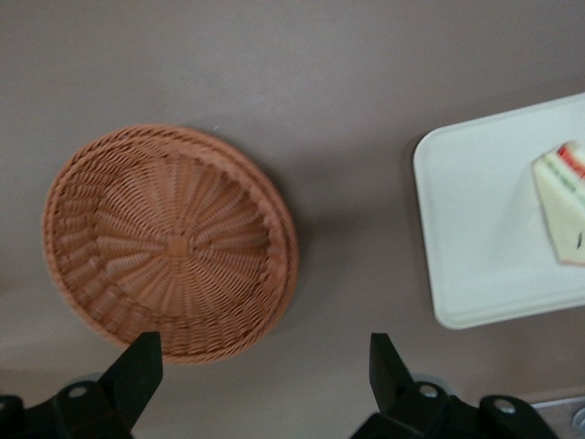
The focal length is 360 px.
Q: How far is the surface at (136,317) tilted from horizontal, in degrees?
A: About 53 deg
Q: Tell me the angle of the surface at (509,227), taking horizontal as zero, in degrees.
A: About 0 deg
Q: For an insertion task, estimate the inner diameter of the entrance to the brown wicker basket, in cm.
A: About 26.9 cm
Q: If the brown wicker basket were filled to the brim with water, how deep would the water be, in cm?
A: About 4.6 cm
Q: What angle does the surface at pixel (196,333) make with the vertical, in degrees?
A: About 36 deg
